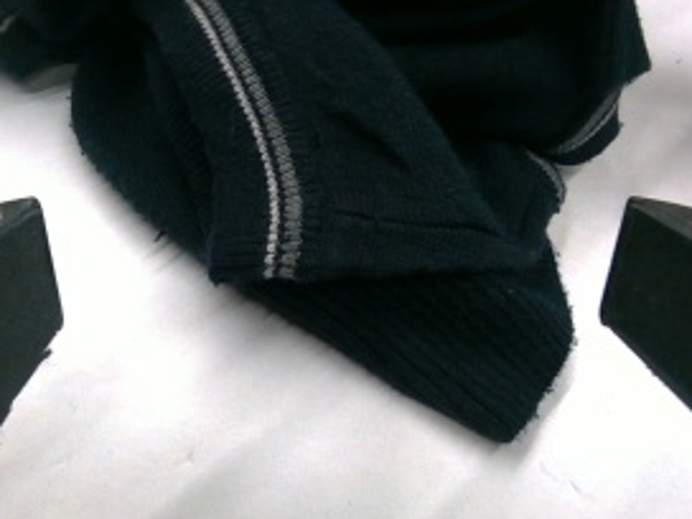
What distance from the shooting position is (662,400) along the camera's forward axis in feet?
0.483

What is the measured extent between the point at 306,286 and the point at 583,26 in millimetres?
134

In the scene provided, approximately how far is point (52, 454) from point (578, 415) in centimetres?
12.2

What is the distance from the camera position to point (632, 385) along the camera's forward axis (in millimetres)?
149

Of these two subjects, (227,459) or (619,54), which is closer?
(227,459)

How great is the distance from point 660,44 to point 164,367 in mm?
335

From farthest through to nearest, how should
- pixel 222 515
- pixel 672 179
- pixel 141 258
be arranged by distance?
pixel 672 179, pixel 141 258, pixel 222 515

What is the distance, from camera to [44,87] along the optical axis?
0.675 ft

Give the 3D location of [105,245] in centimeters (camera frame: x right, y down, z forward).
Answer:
(-6.9, -0.4, 15.3)

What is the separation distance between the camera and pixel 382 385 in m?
0.136

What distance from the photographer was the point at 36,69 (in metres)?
0.213

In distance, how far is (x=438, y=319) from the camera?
144 mm

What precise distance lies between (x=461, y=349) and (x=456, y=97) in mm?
94

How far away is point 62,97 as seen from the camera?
203 millimetres

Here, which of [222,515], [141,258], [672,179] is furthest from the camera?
[672,179]

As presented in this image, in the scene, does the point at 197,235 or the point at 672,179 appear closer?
the point at 197,235

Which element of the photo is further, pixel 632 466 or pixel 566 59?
pixel 566 59

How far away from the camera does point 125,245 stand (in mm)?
155

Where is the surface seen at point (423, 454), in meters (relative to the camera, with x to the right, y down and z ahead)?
(0.017, 0.044, 0.126)

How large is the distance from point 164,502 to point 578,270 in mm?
137

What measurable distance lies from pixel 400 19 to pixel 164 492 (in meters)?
0.159

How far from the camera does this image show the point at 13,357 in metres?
0.063

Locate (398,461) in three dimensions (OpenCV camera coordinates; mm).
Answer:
(11, 45, 124)
